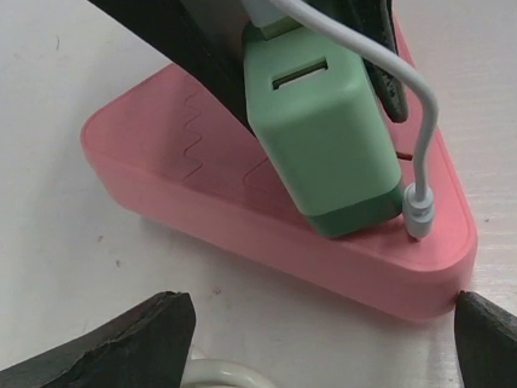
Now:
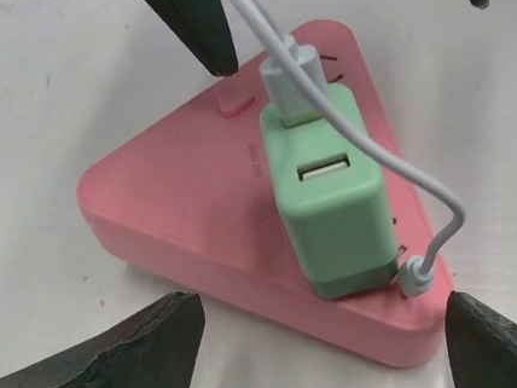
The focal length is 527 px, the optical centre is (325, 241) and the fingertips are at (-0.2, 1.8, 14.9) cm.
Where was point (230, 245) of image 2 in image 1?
[231, 185]
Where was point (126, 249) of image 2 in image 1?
[133, 200]
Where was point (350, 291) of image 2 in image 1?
[353, 229]
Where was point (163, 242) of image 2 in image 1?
[164, 185]
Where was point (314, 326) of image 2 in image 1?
[321, 275]
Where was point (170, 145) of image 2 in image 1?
[173, 89]
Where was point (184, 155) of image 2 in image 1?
[187, 97]
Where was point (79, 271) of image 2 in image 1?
[94, 231]
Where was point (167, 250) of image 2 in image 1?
[169, 195]
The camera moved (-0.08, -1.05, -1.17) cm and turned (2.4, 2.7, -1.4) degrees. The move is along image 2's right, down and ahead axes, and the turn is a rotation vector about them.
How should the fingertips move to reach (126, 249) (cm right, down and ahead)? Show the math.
In image 1: (133, 200)
Lens distortion: small
Without the rotation = (133, 200) rotated by (-2.4, -2.7, 1.4) degrees = (106, 217)
Shift in y = 217 − 249 = -32 px
Pixels from centre = 217 − 241 = -24 px
Depth = (focal length × move down − pixels from centre × move ahead) / shift = (527 × (-1.05) − (-24) × (-1.17)) / (-32) = (-553.35 − 28.08) / (-32) = -581.43 / (-32) = 18.2 cm
Right of the camera = (x − centre x) × depth / focal length = (126 − 325) × 18.2 / 527 = -6.9 cm
Down from the camera = (y − centre y) × depth / focal length = (249 − 241) × 18.2 / 527 = 0.3 cm
Offset = (right, down, depth) − fingertips = (-6.9, 0.3, 18.2) − (-0.2, 1.8, 14.9) = (-6.7, -1.5, 3.3) cm
Would closing now pinch that exact spot? no
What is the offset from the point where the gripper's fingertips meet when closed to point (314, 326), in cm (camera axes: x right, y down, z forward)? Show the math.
In image 1: (321, 275)
Lens distortion: small
Without the rotation = (321, 275) rotated by (-2.4, -2.7, 1.4) degrees = (295, 297)
Shift in y = 297 − 326 = -29 px
Pixels from centre = 297 − 241 = 56 px
Depth = (focal length × move down − pixels from centre × move ahead) / shift = (527 × (-1.05) − 56 × (-1.17)) / (-29) = (-553.35 − (-65.52)) / (-29) = -487.83 / (-29) = 16.8 cm
Right of the camera = (x − centre x) × depth / focal length = (314 − 325) × 16.8 / 527 = -0.4 cm
Down from the camera = (y − centre y) × depth / focal length = (326 − 241) × 16.8 / 527 = 2.7 cm
Offset = (right, down, depth) − fingertips = (-0.4, 2.7, 16.8) − (-0.2, 1.8, 14.9) = (-0.2, 0.9, 1.9) cm
Would closing now pinch that exact spot? no
